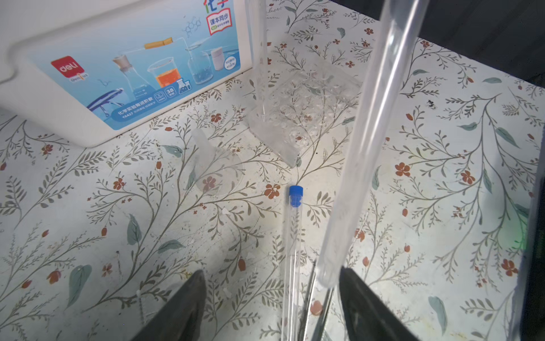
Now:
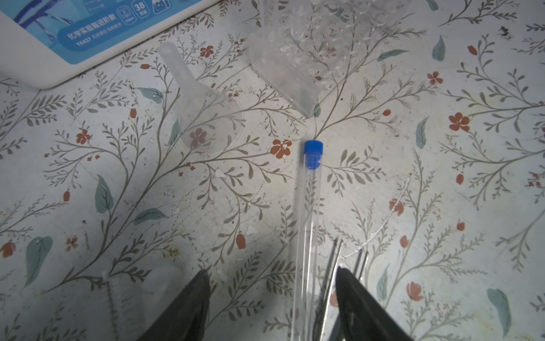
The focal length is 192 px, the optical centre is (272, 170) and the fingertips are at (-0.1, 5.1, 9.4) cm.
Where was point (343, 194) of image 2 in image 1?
[319, 225]
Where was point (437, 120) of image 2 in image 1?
[387, 168]
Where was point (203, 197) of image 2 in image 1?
[213, 230]
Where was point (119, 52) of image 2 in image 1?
[149, 119]
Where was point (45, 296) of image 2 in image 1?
[84, 315]
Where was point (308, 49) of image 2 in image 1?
[291, 116]
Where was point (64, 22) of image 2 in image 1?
[118, 105]
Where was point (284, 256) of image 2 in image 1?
[275, 276]
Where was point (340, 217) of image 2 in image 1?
[317, 243]
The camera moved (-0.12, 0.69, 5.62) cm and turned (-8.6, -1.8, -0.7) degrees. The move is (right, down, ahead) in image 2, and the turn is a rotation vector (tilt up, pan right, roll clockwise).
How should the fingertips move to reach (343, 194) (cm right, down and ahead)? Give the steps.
Match in image 1: (319, 225)
Lens distortion: small
Corrected for the turn = (319, 225) rotated by (8.6, 1.8, 0.7) degrees = (323, 196)
Parallax in x = 323 − 343 = -20 px
Pixels from centre = 323 − 272 = 51 px
Depth = (focal length × move right − pixels from centre × move ahead) ÷ parallax = (192 × (-0.12) − 51 × 5.62) ÷ (-20) = (-23.04 − 286.62) ÷ (-20) = -309.66 ÷ (-20) = 15.5 cm
Right of the camera = (x − centre x) × depth ÷ focal length = (343 − 272) × 15.5 ÷ 192 = 5.7 cm
Down from the camera = (y − centre y) × depth ÷ focal length = (194 − 170) × 15.5 ÷ 192 = 1.9 cm
From the fingertips = (right, down, depth) − fingertips = (5.7, 1.9, 15.5) − (-0.1, 5.1, 9.4) = (5.8, -3.2, 6.1) cm
Between the fingers? no
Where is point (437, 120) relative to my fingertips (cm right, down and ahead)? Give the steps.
Match in image 1: (387, 168)
Lens distortion: small
Corrected for the turn = (387, 168) rotated by (8.6, 1.8, 0.7) degrees = (397, 140)
Parallax in x = 397 − 437 = -40 px
Pixels from centre = 397 − 272 = 125 px
Depth = (focal length × move right − pixels from centre × move ahead) ÷ parallax = (192 × (-0.12) − 125 × 5.62) ÷ (-40) = (-23.04 − 702.5) ÷ (-40) = -725.54 ÷ (-40) = 18.1 cm
Right of the camera ≈ 15.6 cm
Down from the camera ≈ -4.4 cm
From the fingertips = (right, down, depth) − fingertips = (15.6, -4.4, 18.1) − (-0.1, 5.1, 9.4) = (15.7, -9.5, 8.7) cm
Between the fingers? no
